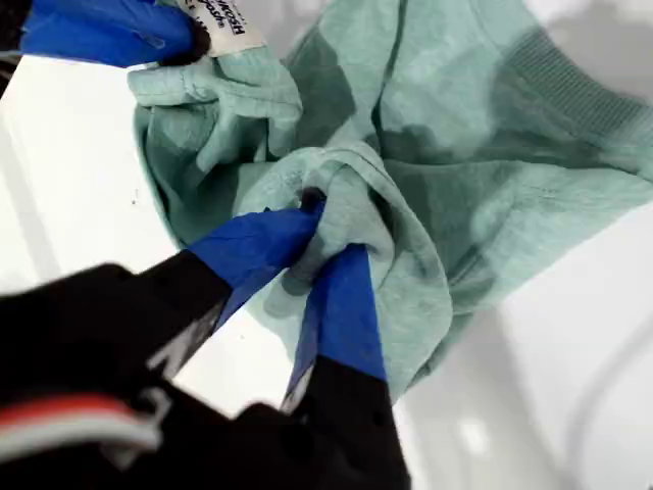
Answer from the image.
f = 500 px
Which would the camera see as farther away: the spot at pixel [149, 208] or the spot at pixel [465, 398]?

the spot at pixel [149, 208]

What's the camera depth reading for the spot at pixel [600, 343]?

0.189m

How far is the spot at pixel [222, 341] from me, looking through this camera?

0.303m

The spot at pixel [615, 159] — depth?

0.172m

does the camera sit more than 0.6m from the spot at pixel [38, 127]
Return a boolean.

false

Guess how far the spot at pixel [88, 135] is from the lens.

0.357m

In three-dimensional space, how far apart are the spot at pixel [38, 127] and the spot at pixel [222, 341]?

0.241m

